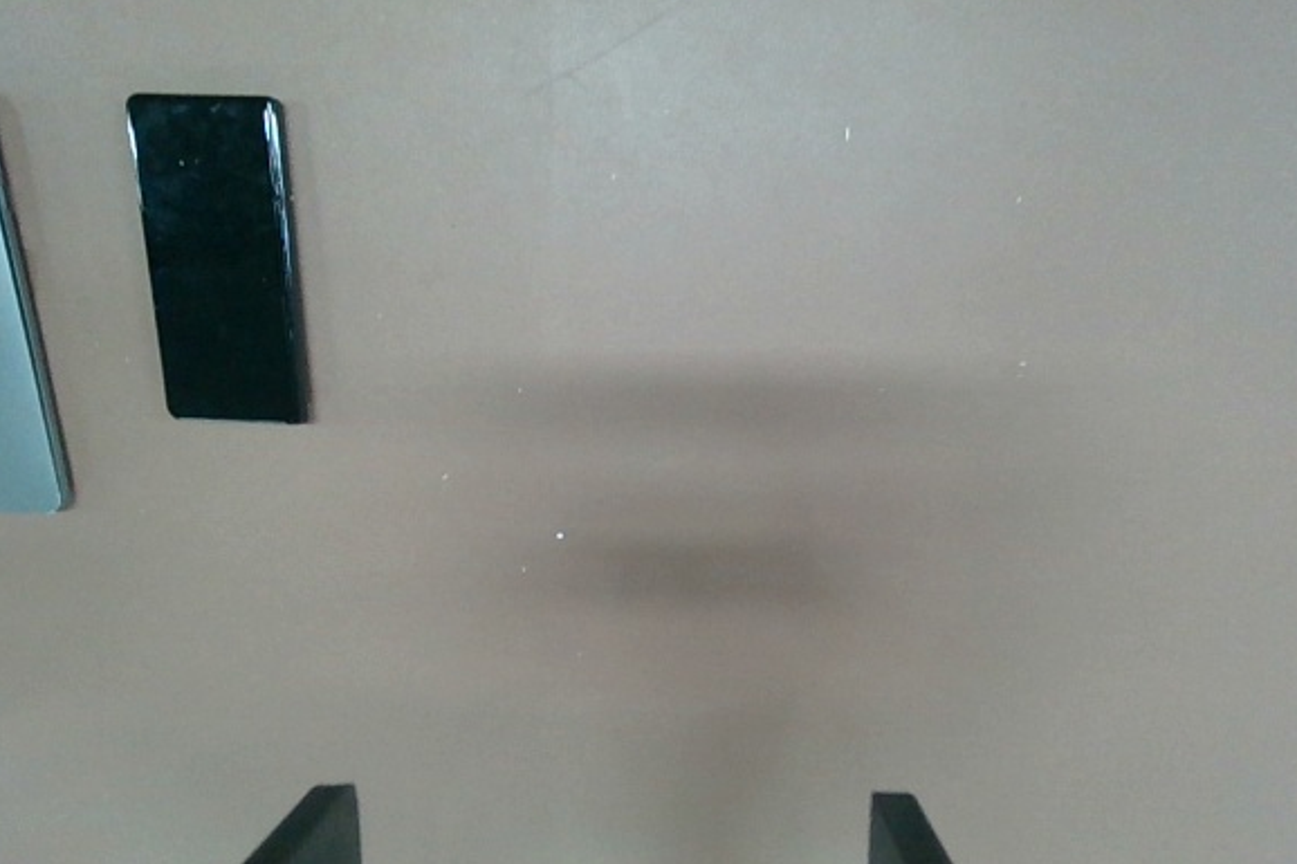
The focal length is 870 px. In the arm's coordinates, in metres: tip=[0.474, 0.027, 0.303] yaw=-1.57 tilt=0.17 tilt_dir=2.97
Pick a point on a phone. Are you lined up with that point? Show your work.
Phone: at (209, 153)
Spot straight below the gripper: (671, 443)
Gap right in the image ≈ -0.220 m
Gap up in the image ≈ 0.147 m
Image right, in the arm's axes = (cos(yaw), sin(yaw)) = (cos(-1.57), sin(-1.57)) = (0.001, -1.000)
Image up, in the arm's axes = (-sin(yaw), cos(yaw)) = (1.000, 0.001)
Move = gap right × image right + gap up × image up = -0.220 × (0.001, -1.000) + 0.147 × (1.000, 0.001) = (0.147, 0.220) m
Target = tip + move = (0.474, 0.027) + (0.147, 0.220) = (0.621, 0.247) m
Distance to move = √(0.147² + 0.220²) = 0.265 m
Lined up (within 0.02 m)? 0.265 ≥ 0.02, so no
